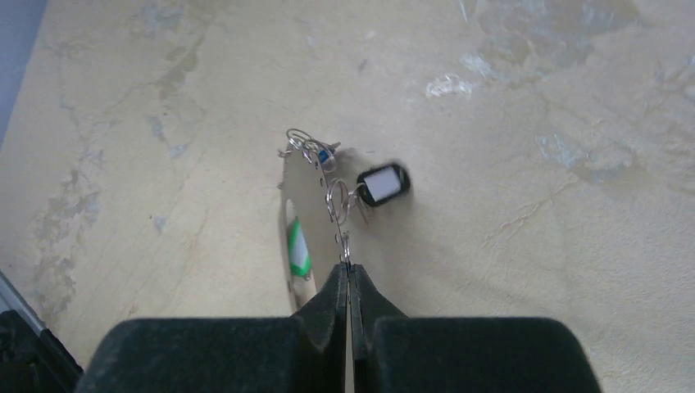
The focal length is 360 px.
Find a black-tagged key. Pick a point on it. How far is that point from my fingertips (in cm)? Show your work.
Where the fingertips would meet: at (349, 264), depth: about 14.8 cm
Black-tagged key: at (383, 184), depth: about 22.9 cm
Ahead = object depth - fingertip depth = 22.9 - 14.8 = 8.1 cm
Right of the fingertips: about 2.1 cm
Down from the fingertips: about -3.7 cm
Total distance = sqrt(ahead^2 + right^2 + down^2) = sqrt(8.1^2 + 2.1^2 + (-3.7)^2) = 9.1 cm
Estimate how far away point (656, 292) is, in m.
0.173
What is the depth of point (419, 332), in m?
0.034
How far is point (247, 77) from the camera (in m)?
0.298
